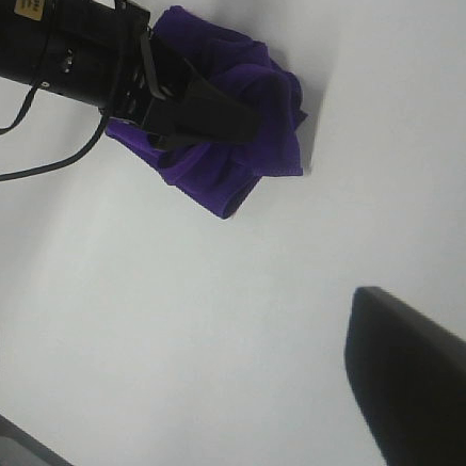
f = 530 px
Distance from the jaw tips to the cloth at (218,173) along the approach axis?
around 11.1 inches
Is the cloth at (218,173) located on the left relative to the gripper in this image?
no
